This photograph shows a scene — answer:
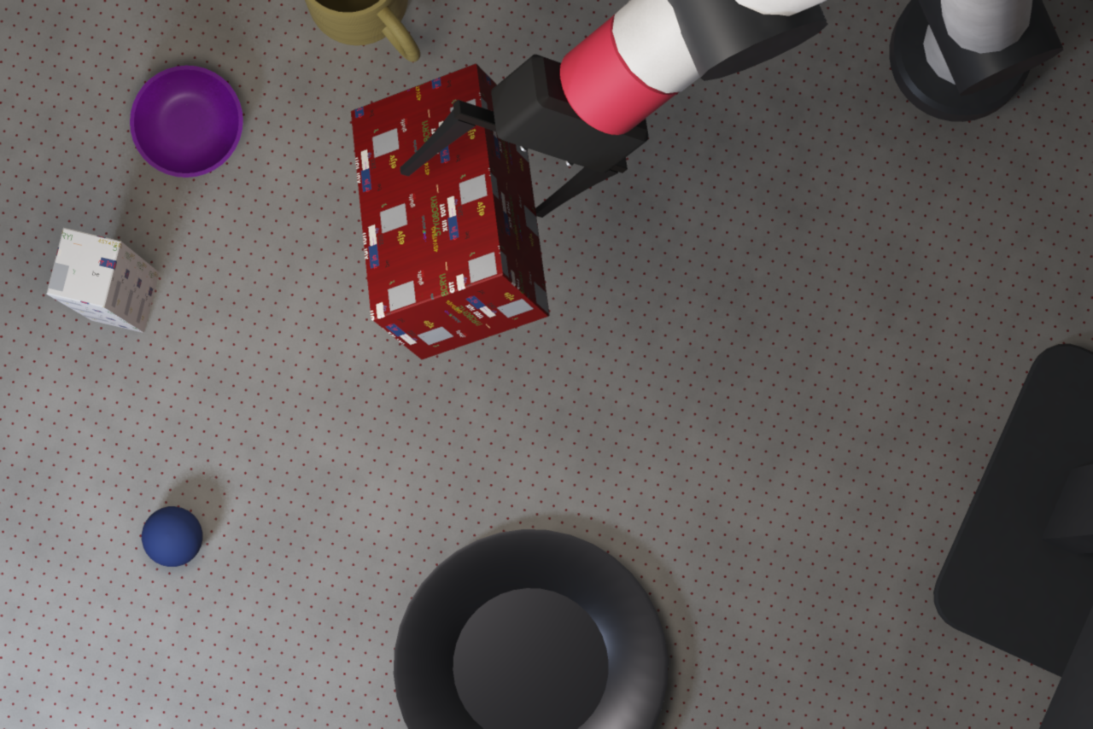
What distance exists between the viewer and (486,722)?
6.404 feet

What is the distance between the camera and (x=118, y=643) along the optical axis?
6.431 feet

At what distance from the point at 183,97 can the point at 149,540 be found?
32.1 cm

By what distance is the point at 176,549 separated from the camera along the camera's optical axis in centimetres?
192.6

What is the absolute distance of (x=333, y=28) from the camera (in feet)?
6.387

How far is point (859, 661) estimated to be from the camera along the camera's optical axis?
1.960 m

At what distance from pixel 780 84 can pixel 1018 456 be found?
316mm

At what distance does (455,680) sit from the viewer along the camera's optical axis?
1.954 metres

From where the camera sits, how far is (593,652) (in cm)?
195.6

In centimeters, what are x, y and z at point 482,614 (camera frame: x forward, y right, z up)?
(195.8, -4.6, -17.7)

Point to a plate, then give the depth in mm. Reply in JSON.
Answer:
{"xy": [530, 639], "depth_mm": 1957}

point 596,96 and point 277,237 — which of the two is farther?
point 277,237

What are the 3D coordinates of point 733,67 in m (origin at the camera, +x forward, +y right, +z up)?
(1.523, 0.103, 0.163)

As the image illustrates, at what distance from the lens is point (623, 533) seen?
1.967 metres

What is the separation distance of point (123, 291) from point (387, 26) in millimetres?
260

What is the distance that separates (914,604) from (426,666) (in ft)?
1.144

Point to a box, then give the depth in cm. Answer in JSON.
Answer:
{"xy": [102, 280], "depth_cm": 179.8}

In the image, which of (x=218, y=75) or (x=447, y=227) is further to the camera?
(x=218, y=75)
